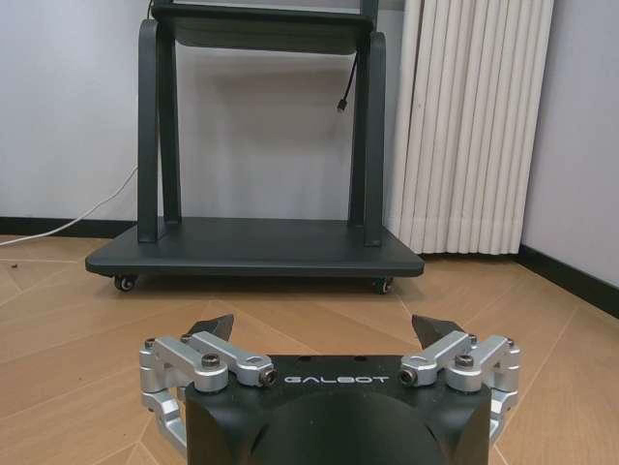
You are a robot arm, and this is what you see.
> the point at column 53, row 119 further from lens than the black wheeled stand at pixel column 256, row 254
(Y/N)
Y
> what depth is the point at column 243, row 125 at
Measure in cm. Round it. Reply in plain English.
113 cm.
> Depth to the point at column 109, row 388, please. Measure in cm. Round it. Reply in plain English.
Looks like 50 cm.
